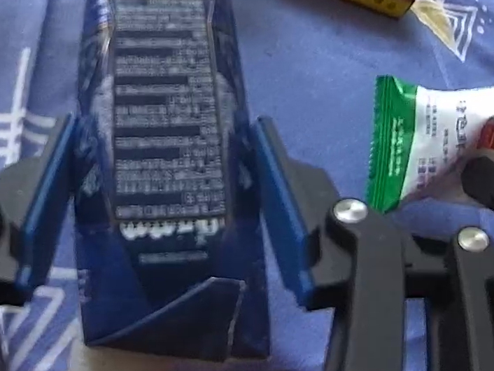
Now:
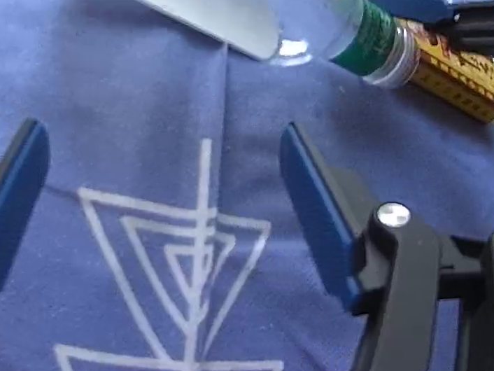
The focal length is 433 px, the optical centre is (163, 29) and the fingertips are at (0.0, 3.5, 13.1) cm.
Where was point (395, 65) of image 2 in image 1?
out of view
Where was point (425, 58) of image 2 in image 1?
out of view
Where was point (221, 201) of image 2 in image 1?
[32, 103]
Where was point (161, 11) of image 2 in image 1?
out of view
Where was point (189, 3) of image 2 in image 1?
out of view
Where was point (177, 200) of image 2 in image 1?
out of view
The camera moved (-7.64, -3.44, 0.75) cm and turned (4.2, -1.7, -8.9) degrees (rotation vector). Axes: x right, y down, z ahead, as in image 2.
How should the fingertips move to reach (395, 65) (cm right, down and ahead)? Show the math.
In image 1: out of view, so can't triangulate
Depth by eye ~ 21.1 cm
Right of the camera ~ 12.6 cm
Down from the camera ~ 1.9 cm
Offset = (right, down, depth) - fingertips = (12.6, 1.9, 21.1) - (0.0, 3.5, 13.1) = (12.6, -1.6, 8.0) cm
If I closed now, would that point be between the fingertips? no
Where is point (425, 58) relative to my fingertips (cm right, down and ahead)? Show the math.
In image 1: out of view, so can't triangulate
Depth by eye ~ 24.5 cm
Right of the camera ~ 17.1 cm
Down from the camera ~ 1.9 cm
Offset = (right, down, depth) - fingertips = (17.1, 1.9, 24.5) - (0.0, 3.5, 13.1) = (17.1, -1.6, 11.4) cm
If I closed now, would that point be between the fingertips? no
